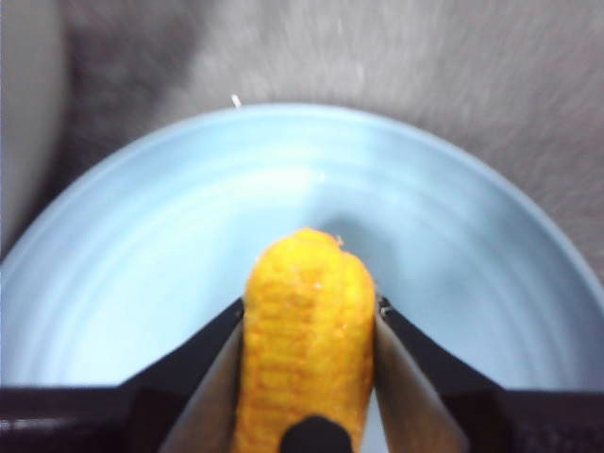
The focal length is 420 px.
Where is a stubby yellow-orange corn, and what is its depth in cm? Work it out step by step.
Position in the image: (307, 358)
Edges: (302, 419), (317, 232)
Size in pixels = √((317 - 302)² + (419 - 232)²) = 188 px
Actual size ≈ 4.9 cm
Distance from the camera = focal length · actual size / size in pixels = 420 · 4.9 / 188 = 10.9 cm
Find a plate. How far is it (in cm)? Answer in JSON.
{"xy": [147, 245], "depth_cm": 15.5}
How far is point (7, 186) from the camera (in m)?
0.13
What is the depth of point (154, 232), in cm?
15.5
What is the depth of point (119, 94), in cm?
18.1
